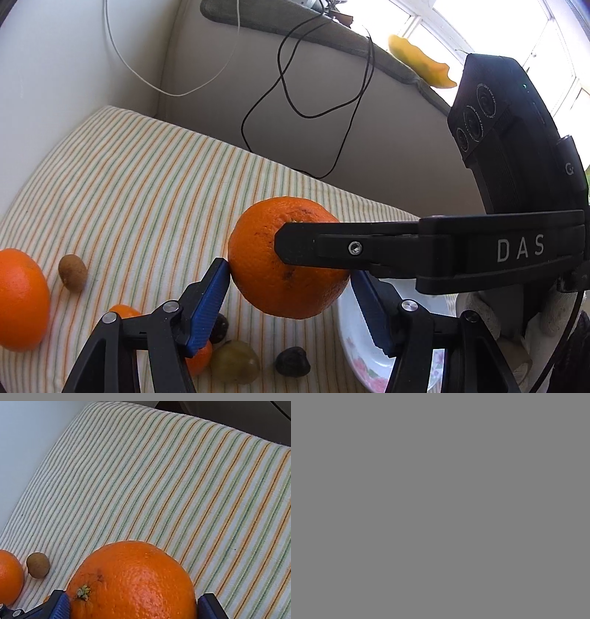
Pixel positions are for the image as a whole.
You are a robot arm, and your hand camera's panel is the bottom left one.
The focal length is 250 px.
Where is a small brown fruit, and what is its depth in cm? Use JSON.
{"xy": [37, 564], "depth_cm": 24.3}
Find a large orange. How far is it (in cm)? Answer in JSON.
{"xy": [133, 608], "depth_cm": 10.4}
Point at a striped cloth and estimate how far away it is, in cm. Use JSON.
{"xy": [271, 504], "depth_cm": 15.7}
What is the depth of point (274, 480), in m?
0.160
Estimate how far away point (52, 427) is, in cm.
32.3
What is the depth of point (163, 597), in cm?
10.7
